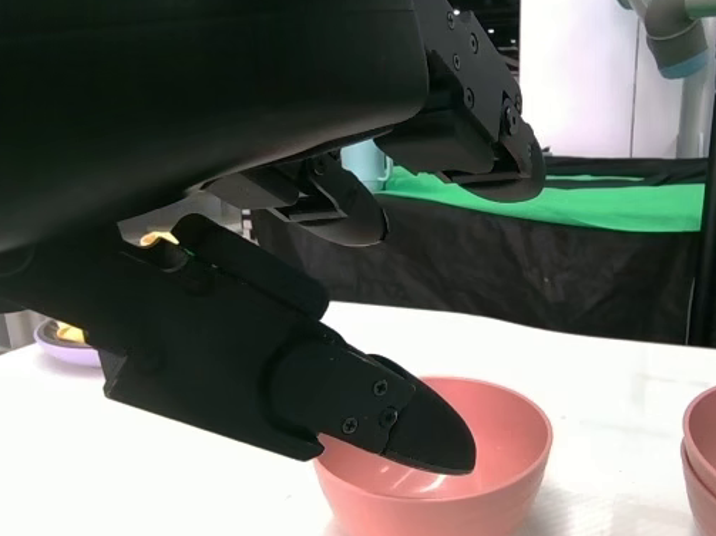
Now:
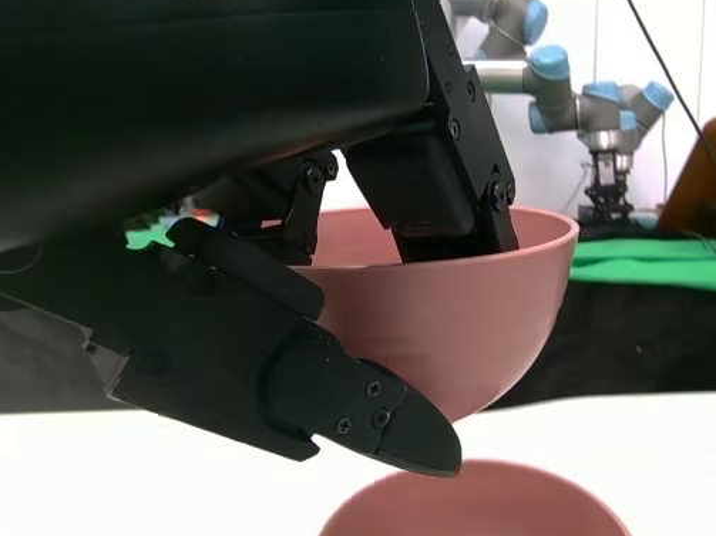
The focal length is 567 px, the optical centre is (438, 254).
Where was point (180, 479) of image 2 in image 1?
[497, 369]
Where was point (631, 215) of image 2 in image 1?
out of view
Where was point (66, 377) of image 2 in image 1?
[379, 282]
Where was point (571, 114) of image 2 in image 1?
out of view
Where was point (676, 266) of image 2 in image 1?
out of view
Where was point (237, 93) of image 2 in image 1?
on the gripper
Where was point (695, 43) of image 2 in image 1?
out of view
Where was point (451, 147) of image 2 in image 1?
on the gripper
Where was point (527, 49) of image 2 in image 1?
out of view
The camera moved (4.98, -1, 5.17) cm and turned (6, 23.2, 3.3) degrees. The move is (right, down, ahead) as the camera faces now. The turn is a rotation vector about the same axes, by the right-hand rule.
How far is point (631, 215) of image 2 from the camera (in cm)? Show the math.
Same point in image 1: out of view, so can't triangulate
Estimated depth ~ 132.0 cm
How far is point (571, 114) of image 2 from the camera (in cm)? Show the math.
Same point in image 1: out of view, so can't triangulate
Estimated depth ~ 117.1 cm
